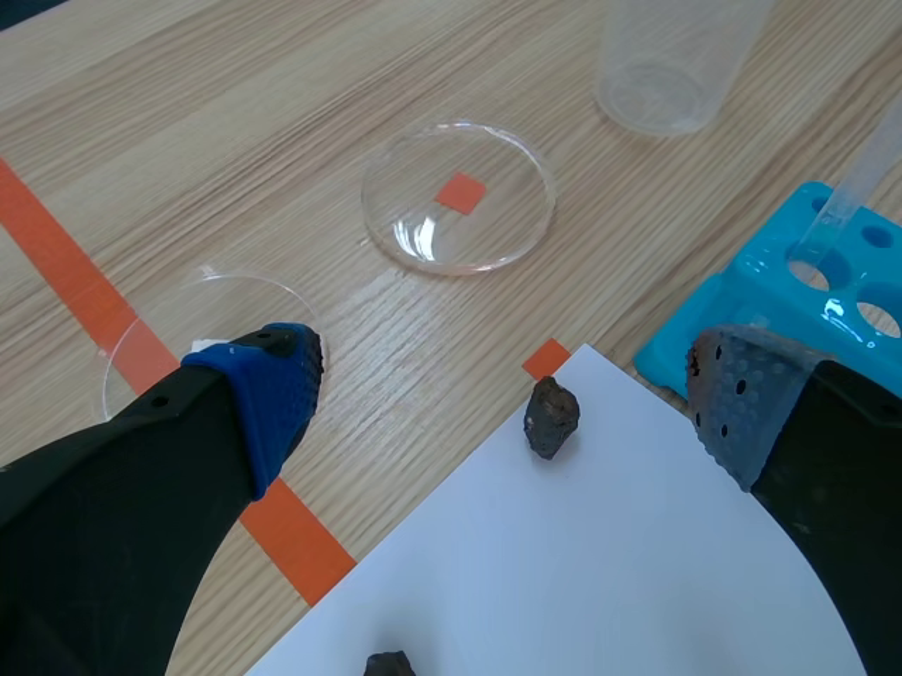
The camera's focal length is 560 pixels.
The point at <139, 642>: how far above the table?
4.7 inches
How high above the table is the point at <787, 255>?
2.8 inches
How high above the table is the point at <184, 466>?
4.8 inches
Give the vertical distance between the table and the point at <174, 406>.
5.0 inches
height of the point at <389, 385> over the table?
0.0 inches
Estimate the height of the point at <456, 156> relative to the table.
0.0 inches
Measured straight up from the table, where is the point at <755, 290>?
2.8 inches
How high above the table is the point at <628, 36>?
1.8 inches
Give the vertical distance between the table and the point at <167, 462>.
5.0 inches
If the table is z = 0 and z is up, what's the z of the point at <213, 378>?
4.8 inches
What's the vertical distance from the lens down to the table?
7.9 inches
